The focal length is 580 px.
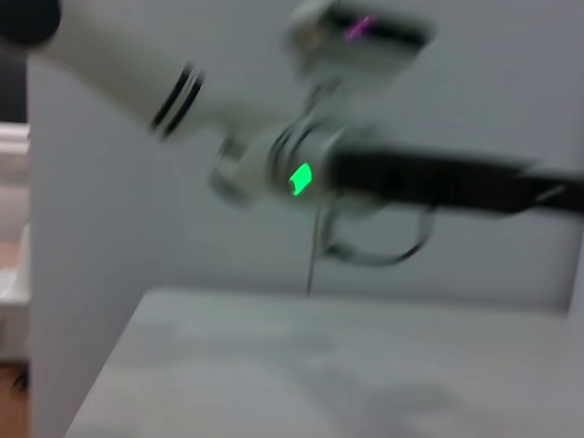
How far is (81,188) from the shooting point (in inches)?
29.68

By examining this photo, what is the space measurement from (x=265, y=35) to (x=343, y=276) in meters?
0.335

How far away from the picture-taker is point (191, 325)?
2.159ft

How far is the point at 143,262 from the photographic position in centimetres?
78.1

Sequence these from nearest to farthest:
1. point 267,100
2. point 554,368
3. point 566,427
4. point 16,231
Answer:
point 566,427
point 554,368
point 267,100
point 16,231

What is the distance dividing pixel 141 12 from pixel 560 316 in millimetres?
686

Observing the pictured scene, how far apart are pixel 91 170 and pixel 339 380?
418 millimetres

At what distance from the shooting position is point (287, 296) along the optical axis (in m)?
0.782

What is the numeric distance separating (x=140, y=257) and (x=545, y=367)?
0.513 metres

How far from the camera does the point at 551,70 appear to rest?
759 millimetres

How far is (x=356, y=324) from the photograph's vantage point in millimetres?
705

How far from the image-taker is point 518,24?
739mm

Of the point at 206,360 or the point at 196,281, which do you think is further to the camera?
the point at 196,281

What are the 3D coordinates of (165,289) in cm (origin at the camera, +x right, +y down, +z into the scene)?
(-16.8, 9.3, 77.0)

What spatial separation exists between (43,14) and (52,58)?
3.0cm

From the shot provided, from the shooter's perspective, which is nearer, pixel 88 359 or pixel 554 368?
pixel 554 368

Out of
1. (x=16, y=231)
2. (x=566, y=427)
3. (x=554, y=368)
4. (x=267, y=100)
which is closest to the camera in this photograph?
(x=566, y=427)

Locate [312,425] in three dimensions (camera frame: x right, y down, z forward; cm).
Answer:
(1.7, 17.1, 48.1)

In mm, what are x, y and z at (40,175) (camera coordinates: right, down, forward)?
(-322, -56, 749)

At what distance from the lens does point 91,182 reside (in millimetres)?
752

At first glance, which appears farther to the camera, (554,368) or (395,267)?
(395,267)

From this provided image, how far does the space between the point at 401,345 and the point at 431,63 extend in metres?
0.356

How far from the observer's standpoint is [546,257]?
0.822m
